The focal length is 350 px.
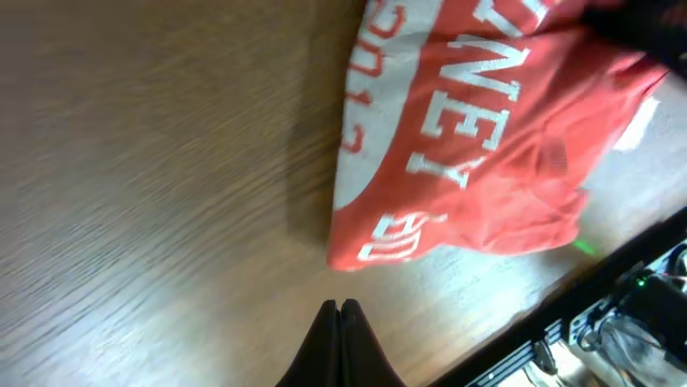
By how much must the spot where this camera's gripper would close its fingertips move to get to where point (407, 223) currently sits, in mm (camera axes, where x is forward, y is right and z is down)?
(109, 38, -17)

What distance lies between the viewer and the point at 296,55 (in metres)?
0.173

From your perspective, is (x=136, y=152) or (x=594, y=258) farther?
(x=594, y=258)

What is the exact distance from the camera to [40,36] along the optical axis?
0.133 meters

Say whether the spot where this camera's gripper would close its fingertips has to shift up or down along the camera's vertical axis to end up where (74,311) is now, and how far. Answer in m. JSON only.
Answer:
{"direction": "down", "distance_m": 0.031}

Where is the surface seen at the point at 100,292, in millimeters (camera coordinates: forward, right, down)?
(192, -136, 55)

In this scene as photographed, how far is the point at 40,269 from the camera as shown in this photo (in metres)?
0.174

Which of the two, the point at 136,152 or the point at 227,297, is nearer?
the point at 136,152

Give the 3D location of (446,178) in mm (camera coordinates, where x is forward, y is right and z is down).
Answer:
(194, 56, -8)

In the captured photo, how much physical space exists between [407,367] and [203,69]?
34.3cm

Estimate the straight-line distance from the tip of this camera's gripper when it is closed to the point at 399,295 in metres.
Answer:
0.218

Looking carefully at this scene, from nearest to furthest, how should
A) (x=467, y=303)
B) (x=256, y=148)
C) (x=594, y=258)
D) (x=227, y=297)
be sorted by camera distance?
(x=256, y=148)
(x=227, y=297)
(x=467, y=303)
(x=594, y=258)

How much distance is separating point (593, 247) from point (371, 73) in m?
0.379

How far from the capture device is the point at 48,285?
0.588 feet

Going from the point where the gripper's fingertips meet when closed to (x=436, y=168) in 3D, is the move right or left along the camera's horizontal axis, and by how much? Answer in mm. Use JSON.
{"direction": "right", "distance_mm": 51}

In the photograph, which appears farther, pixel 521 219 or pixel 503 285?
pixel 503 285

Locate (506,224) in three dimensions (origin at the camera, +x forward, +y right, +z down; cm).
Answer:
(24.4, 11.4, 2.1)

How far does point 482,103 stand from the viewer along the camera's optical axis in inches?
7.17

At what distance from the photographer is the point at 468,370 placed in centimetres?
41.3

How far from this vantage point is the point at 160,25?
0.479ft

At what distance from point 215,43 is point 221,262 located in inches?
4.93

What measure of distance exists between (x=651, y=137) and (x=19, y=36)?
0.473 meters

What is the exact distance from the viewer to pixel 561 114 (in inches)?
7.75

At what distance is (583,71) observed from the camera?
0.620 ft

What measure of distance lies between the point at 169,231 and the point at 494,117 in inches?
7.37

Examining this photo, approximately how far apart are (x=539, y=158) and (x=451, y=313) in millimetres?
200

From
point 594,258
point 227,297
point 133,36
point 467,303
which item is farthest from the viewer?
point 594,258
